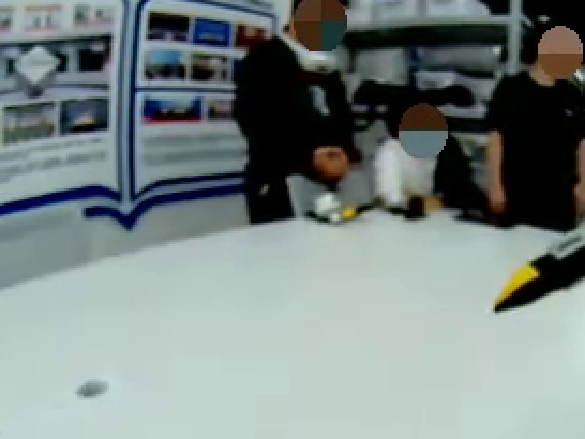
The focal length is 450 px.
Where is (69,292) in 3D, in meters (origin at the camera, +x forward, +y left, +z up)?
(0.819, 0.444, -0.116)

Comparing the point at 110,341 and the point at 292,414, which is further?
the point at 110,341

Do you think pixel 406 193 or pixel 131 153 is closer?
pixel 406 193

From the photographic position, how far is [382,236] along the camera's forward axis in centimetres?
125.3

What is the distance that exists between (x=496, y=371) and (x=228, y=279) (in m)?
0.527

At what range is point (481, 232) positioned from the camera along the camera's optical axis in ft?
4.591

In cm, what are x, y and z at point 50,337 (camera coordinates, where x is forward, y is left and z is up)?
(60.8, 37.4, -15.2)

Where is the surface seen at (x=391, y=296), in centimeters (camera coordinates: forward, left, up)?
(75.4, -16.8, -13.0)

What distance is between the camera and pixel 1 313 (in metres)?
0.716

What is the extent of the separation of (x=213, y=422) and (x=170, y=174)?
2.165 metres

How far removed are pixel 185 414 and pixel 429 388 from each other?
26.6 centimetres

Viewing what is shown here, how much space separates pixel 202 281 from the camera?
85.5cm

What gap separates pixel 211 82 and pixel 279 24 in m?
0.659

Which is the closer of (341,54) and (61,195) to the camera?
(61,195)

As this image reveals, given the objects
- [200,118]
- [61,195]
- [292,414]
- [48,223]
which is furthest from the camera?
[200,118]

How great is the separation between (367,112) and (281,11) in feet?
2.955

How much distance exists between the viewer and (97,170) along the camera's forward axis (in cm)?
212.0

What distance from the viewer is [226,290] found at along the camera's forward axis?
802 millimetres

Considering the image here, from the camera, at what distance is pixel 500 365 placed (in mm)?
505

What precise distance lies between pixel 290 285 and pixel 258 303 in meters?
0.103

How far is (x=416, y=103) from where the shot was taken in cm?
247.5

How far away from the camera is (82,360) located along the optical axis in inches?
21.00

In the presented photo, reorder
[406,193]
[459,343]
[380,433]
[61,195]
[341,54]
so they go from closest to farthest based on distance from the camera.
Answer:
[380,433] → [459,343] → [406,193] → [61,195] → [341,54]
